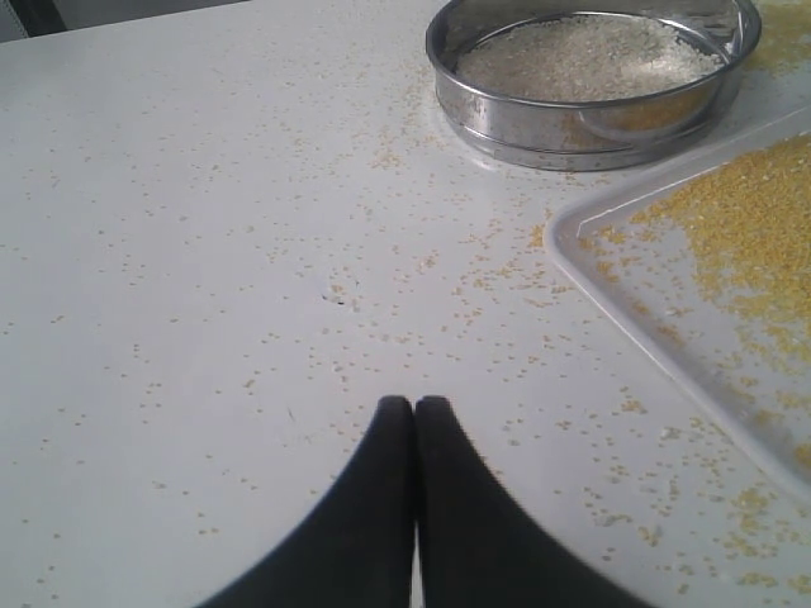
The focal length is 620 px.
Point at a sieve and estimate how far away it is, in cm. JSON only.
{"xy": [594, 76], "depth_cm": 42.9}
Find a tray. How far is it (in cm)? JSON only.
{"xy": [659, 318], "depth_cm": 28.7}
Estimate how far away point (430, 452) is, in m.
0.092
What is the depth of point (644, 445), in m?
0.247
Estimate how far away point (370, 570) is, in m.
0.065
